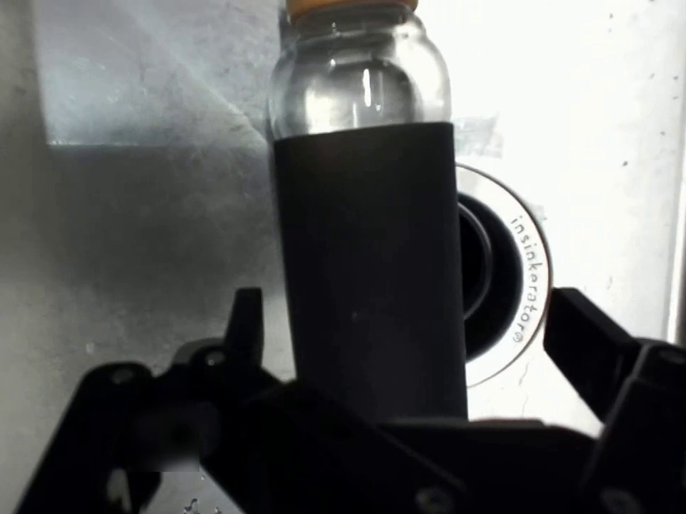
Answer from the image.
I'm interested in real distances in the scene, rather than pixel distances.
(1) Give an estimate of the distance between the spot at (x=656, y=283) and the spot at (x=153, y=51). Tell me briefly.
Solution: About 10.9 inches apart.
(2) is the spot at (x=656, y=283) closer than 30 inches to the camera
Reply YES or NO.
Solution: YES
(3) From where this photo was taken, how far away is the spot at (x=58, y=330)? Tell me briefly.
Solution: 11.1 inches from the camera.
(4) Does the spot at (x=259, y=116) fall at a range of less than 14 inches from the camera? Reply YES or NO.
Solution: YES
(5) Camera distance of the spot at (x=594, y=140)? Tell me briefly.
Solution: 10.2 inches from the camera.
